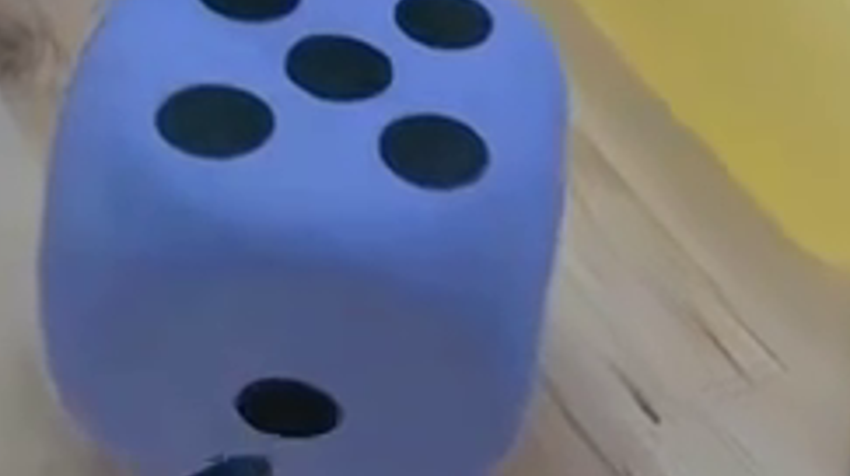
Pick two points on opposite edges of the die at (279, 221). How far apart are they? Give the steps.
Real size ≈ 7.6 cm
Edges: (48, 197), (559, 251)
Size in the image = √((559 − 48)² + (251 − 197)²) = 514 px
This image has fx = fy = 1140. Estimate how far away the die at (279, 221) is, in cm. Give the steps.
Depth = focal length × real size ÷ size in the image = 1140 × 7.6 ÷ 514 = 16.9 cm
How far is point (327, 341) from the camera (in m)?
0.172
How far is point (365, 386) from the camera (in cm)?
18.0
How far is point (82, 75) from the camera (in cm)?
17.3
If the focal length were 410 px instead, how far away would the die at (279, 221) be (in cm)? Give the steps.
Depth = focal length × real size ÷ size in the image = 410 × 7.6 ÷ 514 = 6.1 cm
